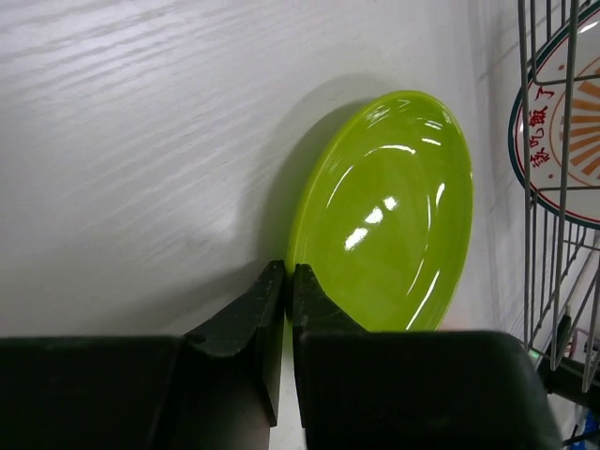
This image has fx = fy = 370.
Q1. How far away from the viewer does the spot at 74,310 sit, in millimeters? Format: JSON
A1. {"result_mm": 102}

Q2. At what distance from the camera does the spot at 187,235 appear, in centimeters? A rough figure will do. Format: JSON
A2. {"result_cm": 12}

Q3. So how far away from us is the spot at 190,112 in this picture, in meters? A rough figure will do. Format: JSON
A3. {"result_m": 0.11}

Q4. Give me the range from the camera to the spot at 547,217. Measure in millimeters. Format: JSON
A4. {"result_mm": 394}

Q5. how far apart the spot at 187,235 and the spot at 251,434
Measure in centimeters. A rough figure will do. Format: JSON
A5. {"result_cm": 7}

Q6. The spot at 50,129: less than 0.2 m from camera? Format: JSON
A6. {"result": true}

